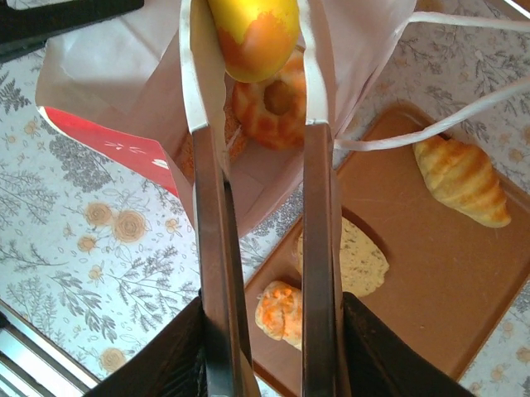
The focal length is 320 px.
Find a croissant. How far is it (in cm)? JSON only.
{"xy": [460, 178], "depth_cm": 36.5}
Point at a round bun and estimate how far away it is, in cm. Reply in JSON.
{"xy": [269, 107], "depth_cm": 33.2}
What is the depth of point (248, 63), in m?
0.133
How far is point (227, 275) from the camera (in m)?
0.080
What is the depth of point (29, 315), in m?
0.379
